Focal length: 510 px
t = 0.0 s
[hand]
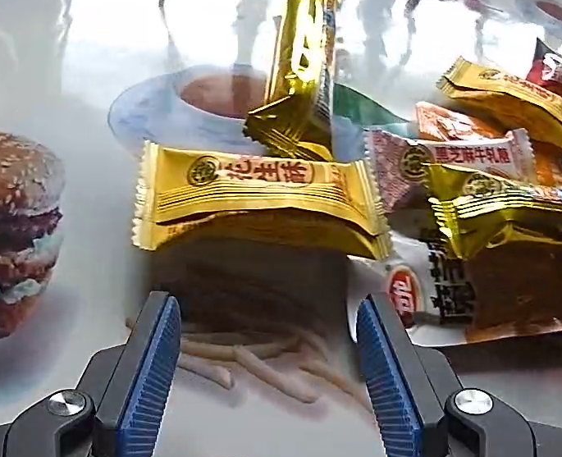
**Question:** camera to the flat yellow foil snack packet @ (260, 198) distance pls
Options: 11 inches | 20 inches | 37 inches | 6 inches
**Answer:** 6 inches

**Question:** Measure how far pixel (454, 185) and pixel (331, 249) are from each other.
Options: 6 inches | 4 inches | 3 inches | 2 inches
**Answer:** 2 inches

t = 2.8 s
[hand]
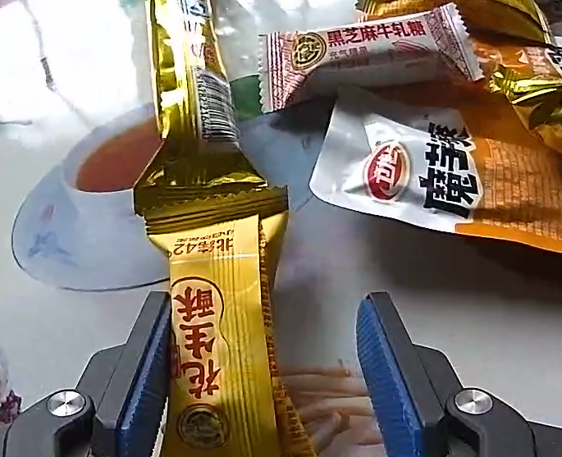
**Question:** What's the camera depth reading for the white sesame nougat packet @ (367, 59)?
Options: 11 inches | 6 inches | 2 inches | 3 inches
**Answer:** 6 inches

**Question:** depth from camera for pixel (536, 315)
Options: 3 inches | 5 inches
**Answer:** 5 inches

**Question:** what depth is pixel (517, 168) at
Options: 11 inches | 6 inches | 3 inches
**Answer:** 6 inches

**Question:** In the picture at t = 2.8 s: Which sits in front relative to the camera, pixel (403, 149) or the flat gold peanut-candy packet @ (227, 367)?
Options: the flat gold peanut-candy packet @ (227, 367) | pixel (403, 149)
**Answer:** the flat gold peanut-candy packet @ (227, 367)

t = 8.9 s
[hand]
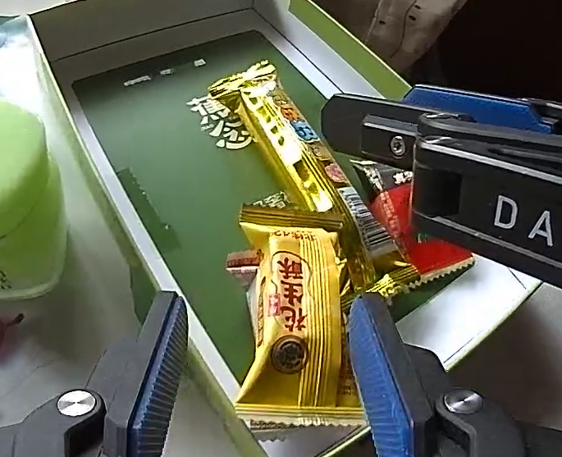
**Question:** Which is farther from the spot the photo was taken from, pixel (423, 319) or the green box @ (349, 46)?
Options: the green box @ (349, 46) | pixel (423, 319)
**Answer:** the green box @ (349, 46)

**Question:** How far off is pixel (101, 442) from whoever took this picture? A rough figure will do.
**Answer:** 3 inches

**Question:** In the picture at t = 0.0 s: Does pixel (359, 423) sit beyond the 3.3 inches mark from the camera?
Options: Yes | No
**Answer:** Yes

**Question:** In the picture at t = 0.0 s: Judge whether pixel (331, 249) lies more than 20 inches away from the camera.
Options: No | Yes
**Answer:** No

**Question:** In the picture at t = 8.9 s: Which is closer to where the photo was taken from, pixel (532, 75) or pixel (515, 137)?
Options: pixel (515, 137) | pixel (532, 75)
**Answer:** pixel (515, 137)

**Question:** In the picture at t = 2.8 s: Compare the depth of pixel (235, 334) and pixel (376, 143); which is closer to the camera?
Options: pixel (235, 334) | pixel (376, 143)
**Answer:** pixel (235, 334)

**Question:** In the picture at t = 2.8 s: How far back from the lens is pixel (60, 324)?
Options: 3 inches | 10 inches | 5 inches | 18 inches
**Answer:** 5 inches

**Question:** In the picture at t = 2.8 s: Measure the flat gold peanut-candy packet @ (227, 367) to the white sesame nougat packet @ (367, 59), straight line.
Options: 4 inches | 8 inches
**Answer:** 4 inches

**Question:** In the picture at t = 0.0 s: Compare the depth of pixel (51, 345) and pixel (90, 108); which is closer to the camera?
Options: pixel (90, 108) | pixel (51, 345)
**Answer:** pixel (51, 345)

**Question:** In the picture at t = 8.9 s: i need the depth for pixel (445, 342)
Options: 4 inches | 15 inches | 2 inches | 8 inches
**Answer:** 8 inches

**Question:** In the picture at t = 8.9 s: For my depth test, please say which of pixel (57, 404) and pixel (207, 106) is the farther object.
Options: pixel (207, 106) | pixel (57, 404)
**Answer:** pixel (207, 106)

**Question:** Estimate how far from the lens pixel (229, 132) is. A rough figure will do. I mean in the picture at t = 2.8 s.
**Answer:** 6 inches

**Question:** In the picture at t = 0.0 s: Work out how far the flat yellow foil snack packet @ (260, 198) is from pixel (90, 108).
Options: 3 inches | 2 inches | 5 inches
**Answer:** 3 inches

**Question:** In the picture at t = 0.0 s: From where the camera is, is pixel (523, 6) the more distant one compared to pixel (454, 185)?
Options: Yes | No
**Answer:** Yes

